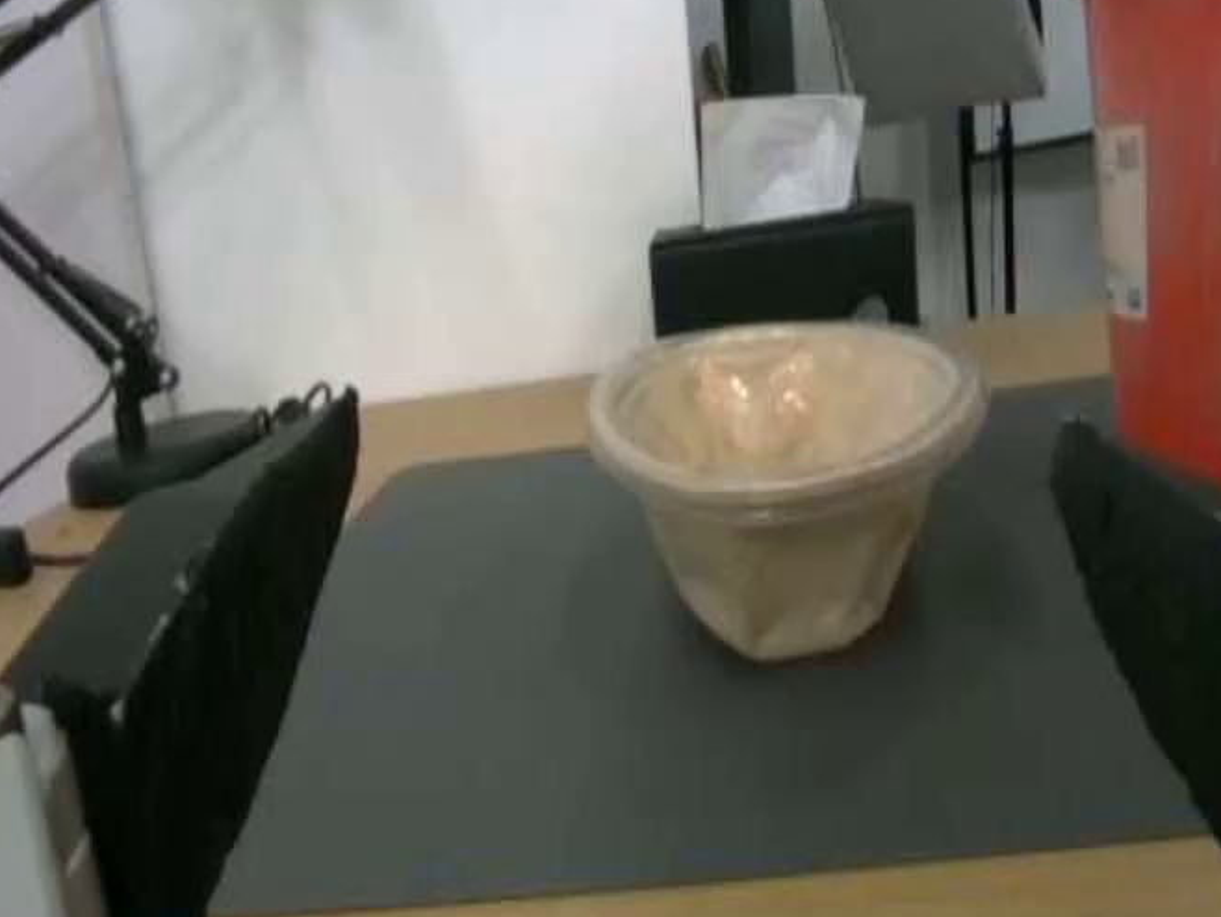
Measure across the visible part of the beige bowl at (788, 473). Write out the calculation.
Physical size ≈ 14.4 cm
Edge pixels: (603, 377), (914, 538)
Size in the image = √((914 - 603)² + (538 - 377)²) = 350 px
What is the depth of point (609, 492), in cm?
52.5
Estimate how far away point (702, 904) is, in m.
0.24
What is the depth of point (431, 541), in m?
0.50
